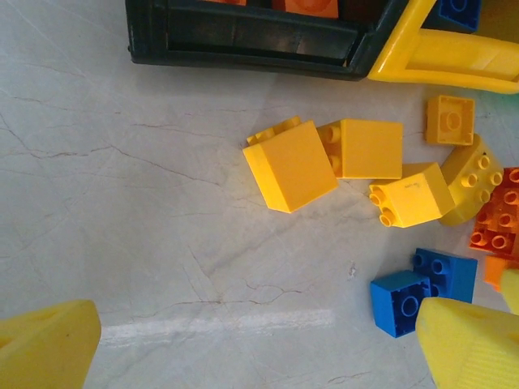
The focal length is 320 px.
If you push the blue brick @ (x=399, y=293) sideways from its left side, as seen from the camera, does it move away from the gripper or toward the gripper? Away from the gripper
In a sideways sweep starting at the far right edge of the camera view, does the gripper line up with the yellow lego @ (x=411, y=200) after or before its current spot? Before
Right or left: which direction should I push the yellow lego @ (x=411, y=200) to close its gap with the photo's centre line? Left
